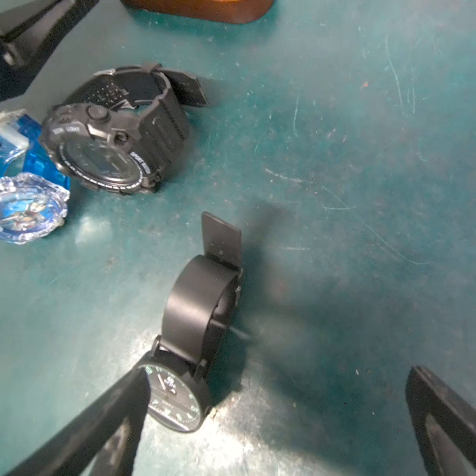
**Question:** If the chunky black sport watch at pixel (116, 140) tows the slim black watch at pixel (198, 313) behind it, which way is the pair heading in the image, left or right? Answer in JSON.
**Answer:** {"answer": "left"}

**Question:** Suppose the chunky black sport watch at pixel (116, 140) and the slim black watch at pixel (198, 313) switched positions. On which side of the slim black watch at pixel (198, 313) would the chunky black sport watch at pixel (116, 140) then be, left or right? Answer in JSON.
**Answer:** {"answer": "right"}

